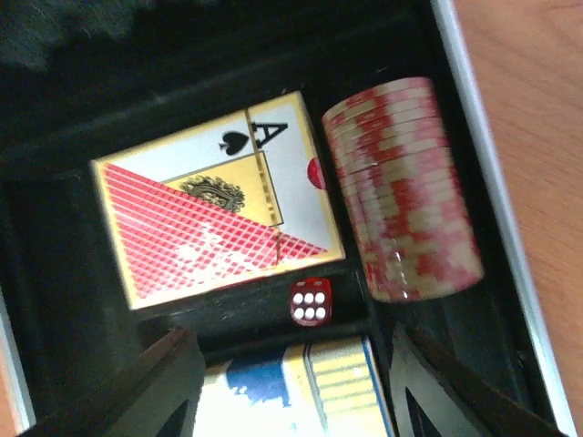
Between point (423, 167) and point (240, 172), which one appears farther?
point (240, 172)

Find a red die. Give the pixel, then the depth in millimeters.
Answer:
[311, 302], 139 millimeters

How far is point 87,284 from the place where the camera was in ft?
0.56

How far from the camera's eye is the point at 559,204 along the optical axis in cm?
14.3

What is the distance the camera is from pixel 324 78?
0.445 feet

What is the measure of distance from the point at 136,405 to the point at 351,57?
128 millimetres

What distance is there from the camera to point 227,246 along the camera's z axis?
0.14 meters

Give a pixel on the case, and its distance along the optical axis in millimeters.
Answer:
(494, 182), 116 millimeters

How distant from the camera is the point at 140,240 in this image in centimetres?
14.4

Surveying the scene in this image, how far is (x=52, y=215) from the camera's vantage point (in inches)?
6.50

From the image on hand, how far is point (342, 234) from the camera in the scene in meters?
0.13

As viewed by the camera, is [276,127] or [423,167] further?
[276,127]

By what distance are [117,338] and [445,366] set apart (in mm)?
152

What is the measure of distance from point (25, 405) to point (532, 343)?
0.20 metres

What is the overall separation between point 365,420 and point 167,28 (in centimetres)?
15.9

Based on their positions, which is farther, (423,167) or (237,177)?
(237,177)

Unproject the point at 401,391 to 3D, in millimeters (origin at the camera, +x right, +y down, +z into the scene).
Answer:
(29, 46, 94)

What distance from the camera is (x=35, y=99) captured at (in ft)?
0.44

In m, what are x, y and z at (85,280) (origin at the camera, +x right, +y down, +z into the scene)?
(-0.099, 0.030, 0.169)
